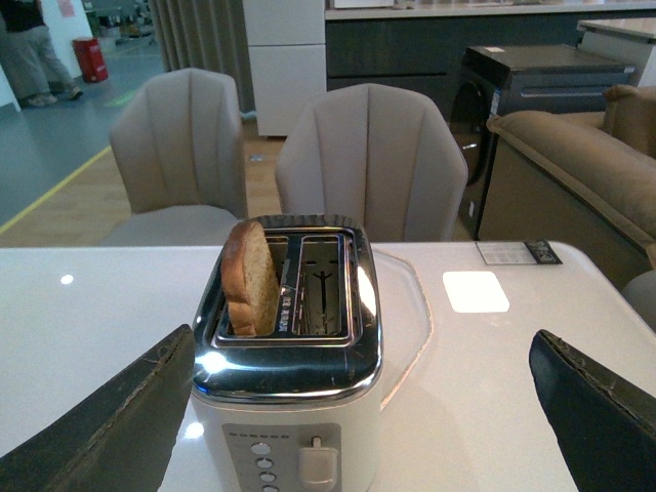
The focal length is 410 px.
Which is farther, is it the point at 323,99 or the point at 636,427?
the point at 323,99

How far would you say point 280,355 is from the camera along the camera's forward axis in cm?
29.4

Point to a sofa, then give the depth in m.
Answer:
(574, 165), 1.260 m

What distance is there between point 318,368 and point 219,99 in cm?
123.5

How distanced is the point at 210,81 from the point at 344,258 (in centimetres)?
115.6

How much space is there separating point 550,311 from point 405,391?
28.2 centimetres

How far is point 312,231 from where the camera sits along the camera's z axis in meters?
0.437

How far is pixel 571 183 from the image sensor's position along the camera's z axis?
1.244 metres

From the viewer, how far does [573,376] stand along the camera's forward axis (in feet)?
0.274

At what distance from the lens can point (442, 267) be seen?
0.708 meters

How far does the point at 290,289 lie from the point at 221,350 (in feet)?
0.273

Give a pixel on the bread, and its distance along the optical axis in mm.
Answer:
[251,280], 338 mm

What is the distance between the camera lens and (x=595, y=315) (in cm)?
60.6

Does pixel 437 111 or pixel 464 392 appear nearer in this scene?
pixel 464 392

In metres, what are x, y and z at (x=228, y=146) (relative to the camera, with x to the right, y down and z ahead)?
(-0.330, -0.345, 1.343)

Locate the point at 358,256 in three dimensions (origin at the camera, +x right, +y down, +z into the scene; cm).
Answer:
(2.9, 0.6, 40.0)

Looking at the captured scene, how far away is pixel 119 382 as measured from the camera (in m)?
0.077

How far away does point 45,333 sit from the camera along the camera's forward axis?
1.950 feet
